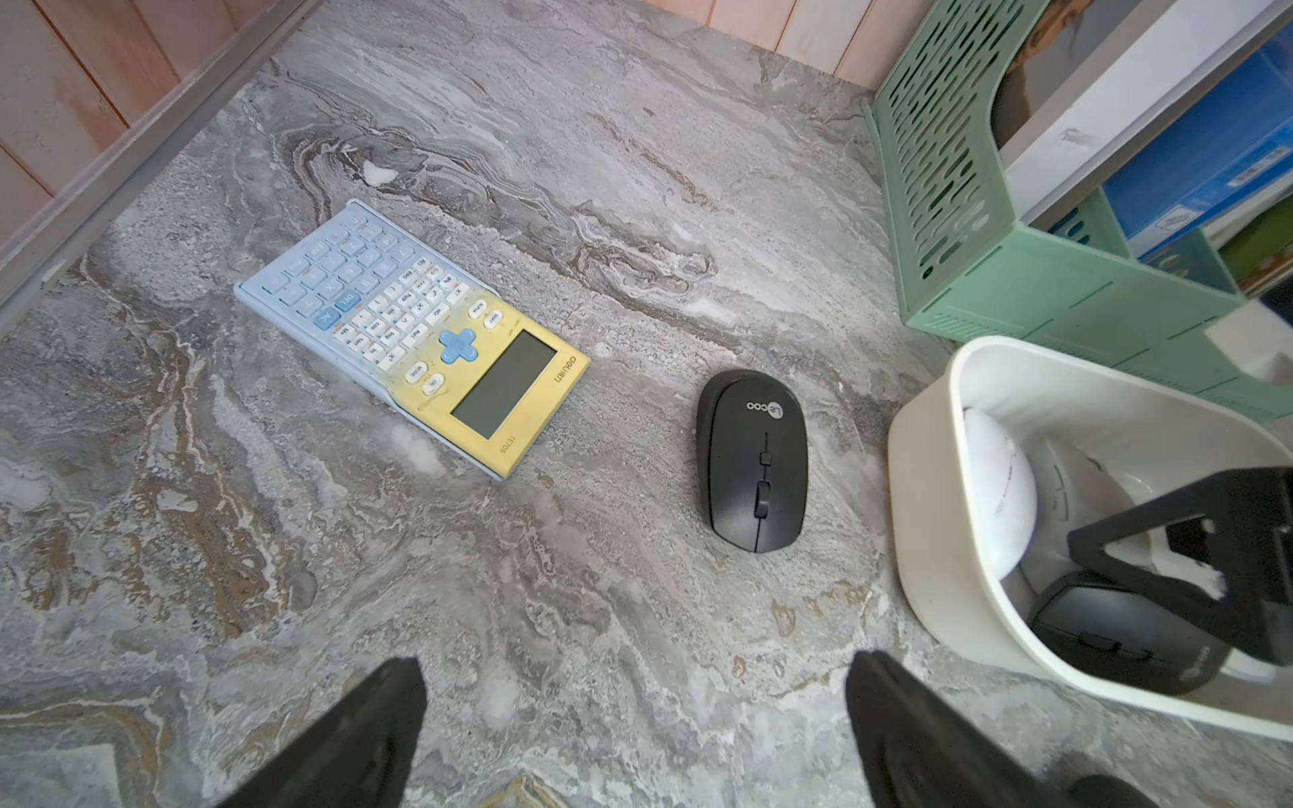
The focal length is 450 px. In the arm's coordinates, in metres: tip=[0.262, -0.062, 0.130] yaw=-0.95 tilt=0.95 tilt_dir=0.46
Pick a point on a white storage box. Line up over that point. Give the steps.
White storage box: pixel (1160, 435)
Spot straight below the gripper: (576, 661)
Error right in the image ≈ 0.353 m
Error up in the image ≈ 0.116 m
Image right, in the arm's axes = (cos(yaw), sin(yaw)) = (cos(-0.95), sin(-0.95)) = (0.582, -0.813)
Image up, in the arm's axes = (-sin(yaw), cos(yaw)) = (0.813, 0.582)
Move = error right * image right + error up * image up = 0.353 * (0.582, -0.813) + 0.116 * (0.813, 0.582) = (0.300, -0.219) m
Goal = tip + move = (0.262, -0.062) + (0.300, -0.219) = (0.562, -0.281) m
Length of the move = sqrt(0.300^2 + (-0.219)^2) = 0.371 m
Already lined up (within 0.02 m)? 0.371 >= 0.02, so no
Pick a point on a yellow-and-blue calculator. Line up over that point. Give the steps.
Yellow-and-blue calculator: pixel (366, 295)
Spot straight below the gripper: (576, 661)
Error right in the image ≈ -0.118 m
Error up in the image ≈ 0.158 m
Image right, in the arm's axes = (cos(yaw), sin(yaw)) = (cos(-0.95), sin(-0.95)) = (0.582, -0.813)
Image up, in the arm's axes = (-sin(yaw), cos(yaw)) = (0.813, 0.582)
Move = error right * image right + error up * image up = -0.118 * (0.582, -0.813) + 0.158 * (0.813, 0.582) = (0.060, 0.188) m
Goal = tip + move = (0.262, -0.062) + (0.060, 0.188) = (0.322, 0.126) m
Length of the move = sqrt(0.060^2 + 0.188^2) = 0.197 m
Already lined up (within 0.02 m)? 0.197 >= 0.02, so no
